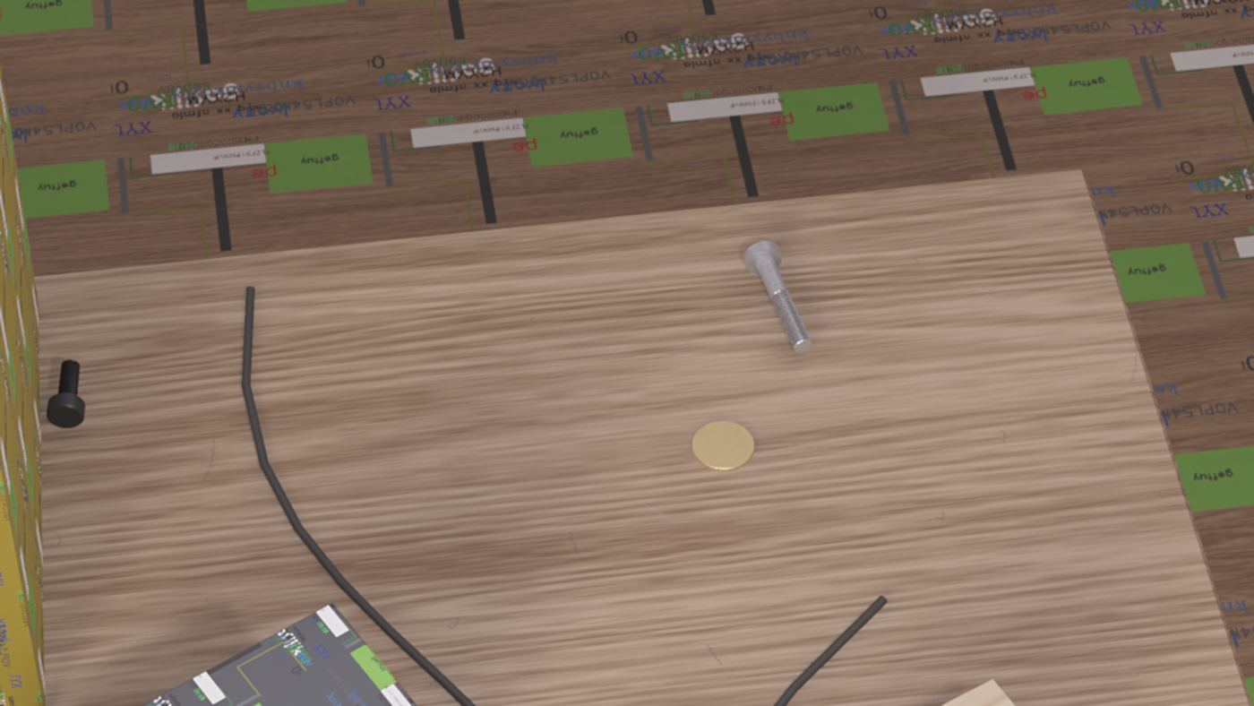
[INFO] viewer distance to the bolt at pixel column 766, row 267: 1.6 m
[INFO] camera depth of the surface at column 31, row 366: 1.5 m
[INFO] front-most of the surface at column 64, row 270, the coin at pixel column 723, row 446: The coin at pixel column 723, row 446
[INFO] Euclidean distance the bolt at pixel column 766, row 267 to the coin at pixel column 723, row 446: 0.1 m
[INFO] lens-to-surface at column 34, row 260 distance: 2.6 m
